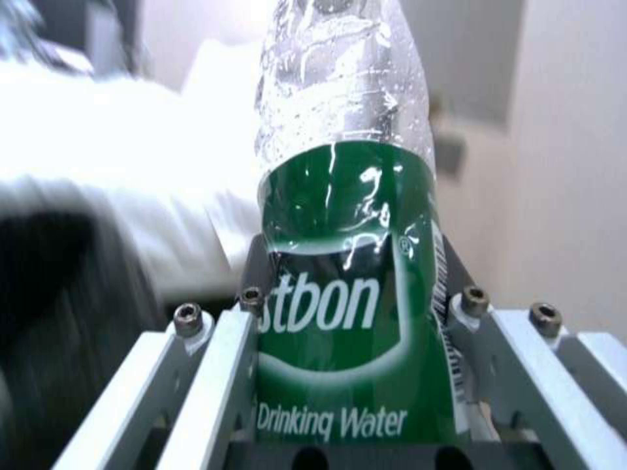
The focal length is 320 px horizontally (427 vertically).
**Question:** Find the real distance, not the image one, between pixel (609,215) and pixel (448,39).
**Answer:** 47.1 cm.

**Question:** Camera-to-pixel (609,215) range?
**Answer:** 69.2 cm.

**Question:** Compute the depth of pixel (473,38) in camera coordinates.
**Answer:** 59.3 cm.

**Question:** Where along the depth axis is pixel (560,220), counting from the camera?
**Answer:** 76.0 cm.

